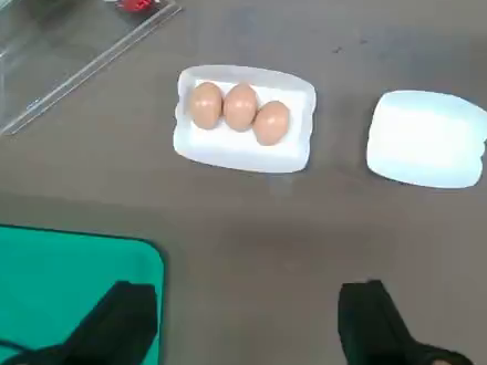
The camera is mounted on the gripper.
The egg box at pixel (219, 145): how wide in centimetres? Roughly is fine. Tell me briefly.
Approximately 18 cm.
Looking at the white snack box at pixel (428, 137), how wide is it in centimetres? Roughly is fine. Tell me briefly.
15 cm wide.
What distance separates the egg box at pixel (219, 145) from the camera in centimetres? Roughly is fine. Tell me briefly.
About 55 cm.
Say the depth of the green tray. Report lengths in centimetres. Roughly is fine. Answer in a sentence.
It's 60 cm away.
